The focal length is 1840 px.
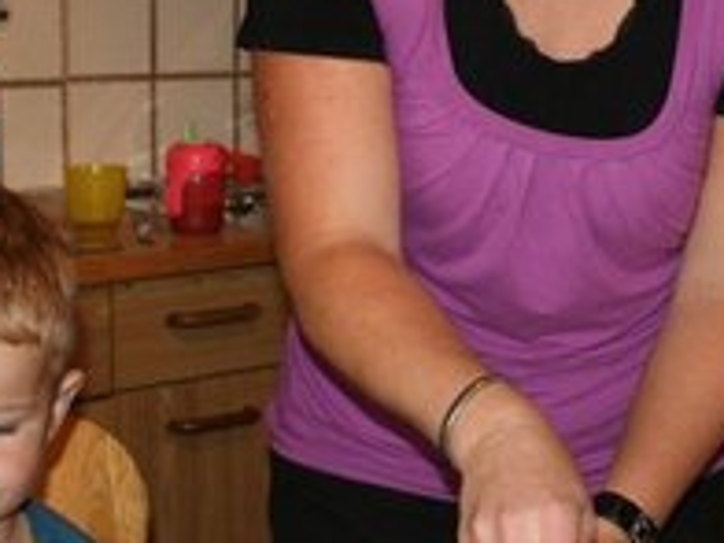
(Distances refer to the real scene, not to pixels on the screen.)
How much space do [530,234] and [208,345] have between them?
56.9 inches

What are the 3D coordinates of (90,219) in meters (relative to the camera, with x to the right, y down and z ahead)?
(-0.42, -0.08, 2.94)

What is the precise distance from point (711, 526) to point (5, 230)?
61 cm

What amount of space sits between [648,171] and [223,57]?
7.05 feet

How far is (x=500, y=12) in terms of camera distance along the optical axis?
138 cm

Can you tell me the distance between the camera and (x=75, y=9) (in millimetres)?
3222

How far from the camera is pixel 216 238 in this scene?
2868 millimetres

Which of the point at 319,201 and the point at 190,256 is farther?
the point at 190,256

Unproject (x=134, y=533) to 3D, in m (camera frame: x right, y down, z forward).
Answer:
(-0.18, 0.21, 1.53)

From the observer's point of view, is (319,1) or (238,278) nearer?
(319,1)

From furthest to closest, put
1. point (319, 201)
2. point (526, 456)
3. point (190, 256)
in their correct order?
point (190, 256) → point (319, 201) → point (526, 456)

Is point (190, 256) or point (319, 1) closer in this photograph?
point (319, 1)

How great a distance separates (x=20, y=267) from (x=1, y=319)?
0.14ft

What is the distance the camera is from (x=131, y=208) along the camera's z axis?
320cm

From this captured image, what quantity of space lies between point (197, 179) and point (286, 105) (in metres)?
1.59

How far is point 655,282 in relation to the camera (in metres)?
1.45

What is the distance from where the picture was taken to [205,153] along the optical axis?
9.67 feet

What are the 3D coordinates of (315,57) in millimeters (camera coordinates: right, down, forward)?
(-32, -152, 1313)

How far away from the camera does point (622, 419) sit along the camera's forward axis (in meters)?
1.47

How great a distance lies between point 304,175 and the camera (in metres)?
1.30

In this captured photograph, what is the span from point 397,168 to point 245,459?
1544 millimetres

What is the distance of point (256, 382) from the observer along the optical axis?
2.85m

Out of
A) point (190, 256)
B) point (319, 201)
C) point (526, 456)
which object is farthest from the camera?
point (190, 256)
